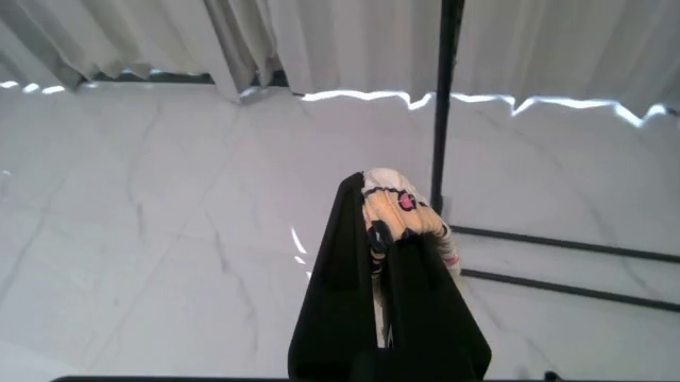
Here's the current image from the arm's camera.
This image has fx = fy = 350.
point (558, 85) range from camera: 53.0 inches
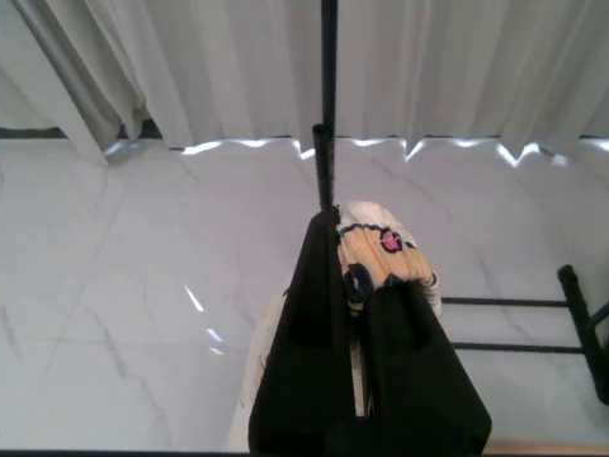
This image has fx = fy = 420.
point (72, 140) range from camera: 63.6 inches
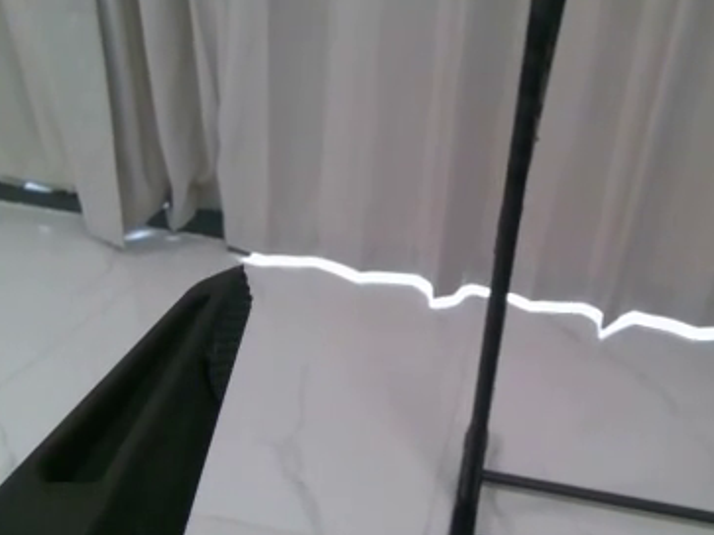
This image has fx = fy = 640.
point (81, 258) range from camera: 64.3 inches
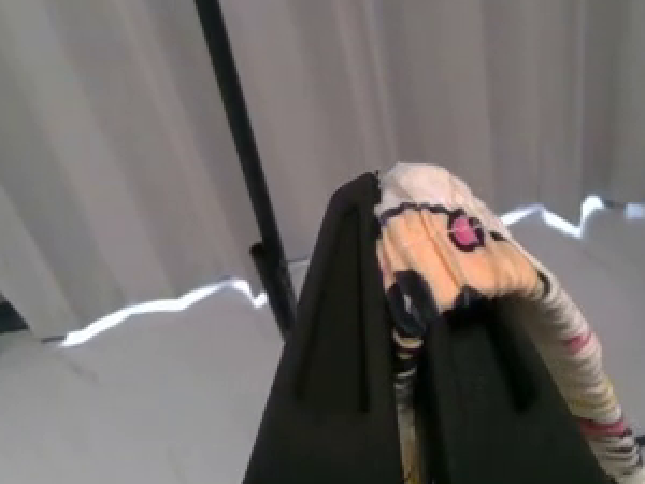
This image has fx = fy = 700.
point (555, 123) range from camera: 64.4 inches
